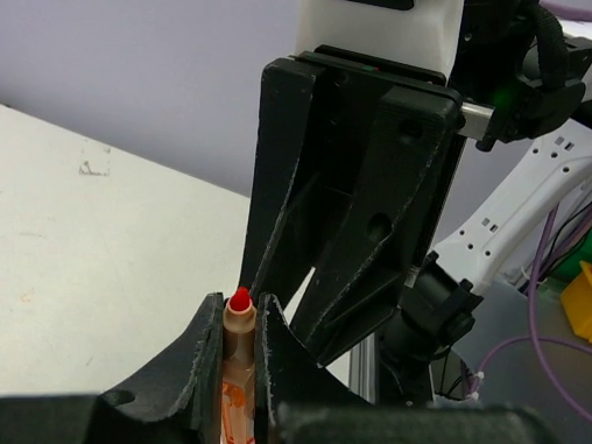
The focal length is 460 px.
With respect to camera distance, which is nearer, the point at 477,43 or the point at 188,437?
the point at 188,437

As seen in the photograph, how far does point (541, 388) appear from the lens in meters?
0.634

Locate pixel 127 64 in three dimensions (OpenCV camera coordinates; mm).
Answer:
(-284, -265, 750)

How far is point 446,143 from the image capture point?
0.480 ft

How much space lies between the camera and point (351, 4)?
0.508ft

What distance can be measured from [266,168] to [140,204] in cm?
54.9

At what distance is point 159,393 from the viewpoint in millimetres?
72

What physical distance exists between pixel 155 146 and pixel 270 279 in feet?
2.352

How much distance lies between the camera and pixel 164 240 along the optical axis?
623 millimetres

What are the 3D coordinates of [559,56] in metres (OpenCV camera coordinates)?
(0.135, -0.085, 0.238)

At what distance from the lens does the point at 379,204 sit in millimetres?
150

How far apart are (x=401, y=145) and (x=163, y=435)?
0.118m

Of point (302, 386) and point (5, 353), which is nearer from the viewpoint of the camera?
point (302, 386)

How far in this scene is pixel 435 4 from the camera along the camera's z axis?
0.143 meters

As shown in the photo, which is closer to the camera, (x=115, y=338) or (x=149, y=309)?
(x=115, y=338)

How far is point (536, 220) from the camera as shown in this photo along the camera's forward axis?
0.465m

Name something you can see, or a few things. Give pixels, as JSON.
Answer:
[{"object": "pen", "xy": [234, 425]}]

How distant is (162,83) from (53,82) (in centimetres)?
20.9
